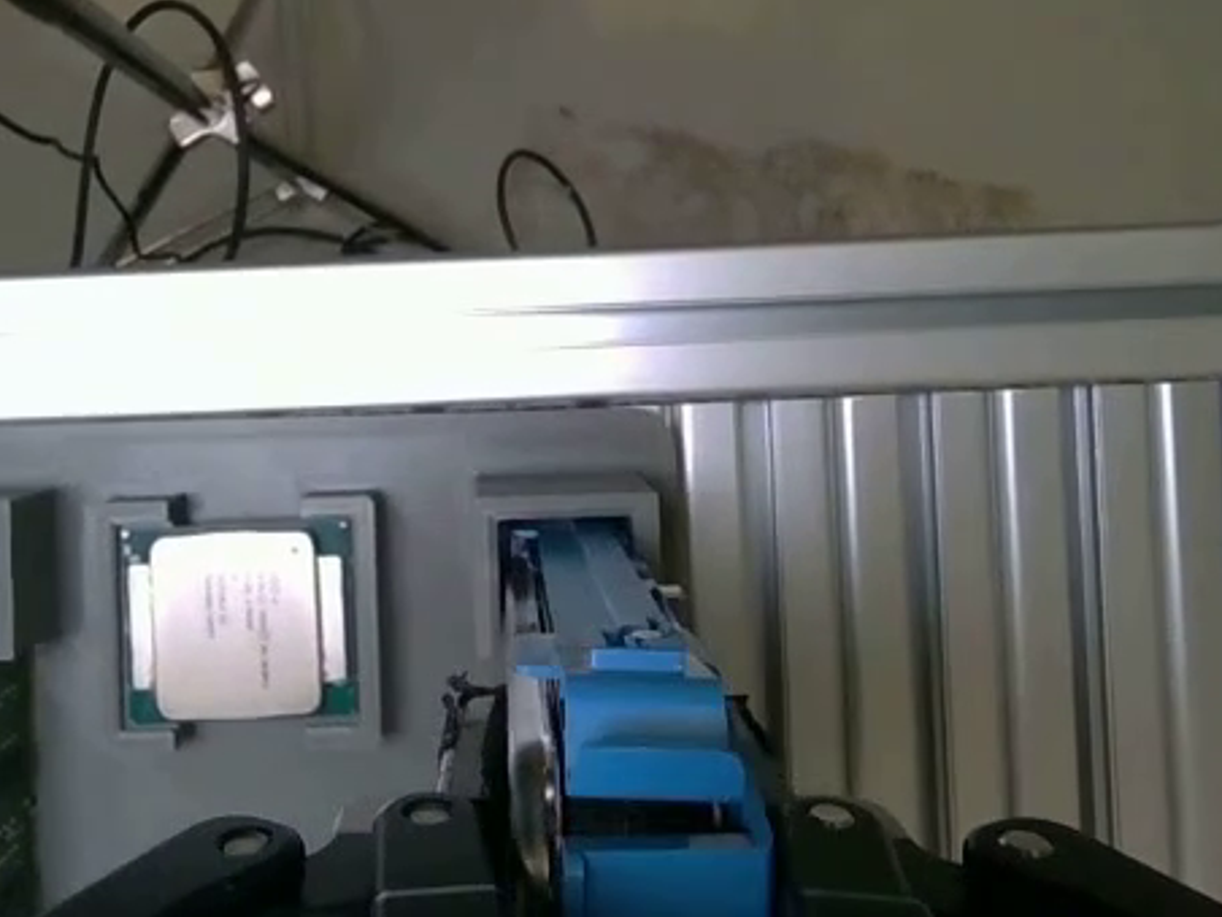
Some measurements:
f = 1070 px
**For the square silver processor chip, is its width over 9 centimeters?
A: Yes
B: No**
B: No

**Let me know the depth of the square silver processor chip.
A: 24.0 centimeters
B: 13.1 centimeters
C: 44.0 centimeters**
A: 24.0 centimeters

